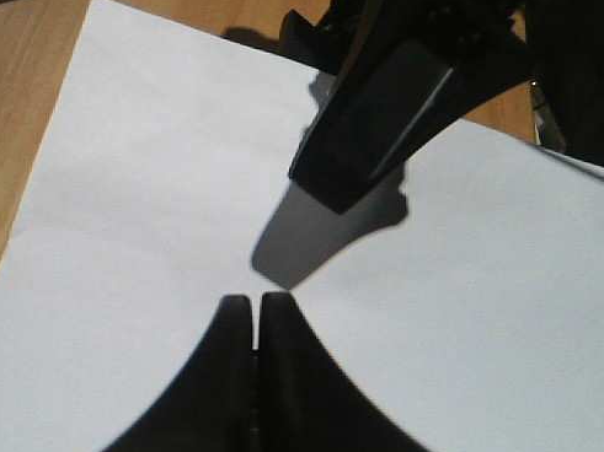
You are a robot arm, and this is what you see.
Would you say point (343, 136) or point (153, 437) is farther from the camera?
Point (343, 136).

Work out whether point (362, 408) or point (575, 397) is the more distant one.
Point (575, 397).

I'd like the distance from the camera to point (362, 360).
27.7cm.

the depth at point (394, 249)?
30.4cm.

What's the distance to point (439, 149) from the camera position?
33.5cm.

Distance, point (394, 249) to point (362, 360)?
5.8cm.

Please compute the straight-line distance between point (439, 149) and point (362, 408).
27.1cm.

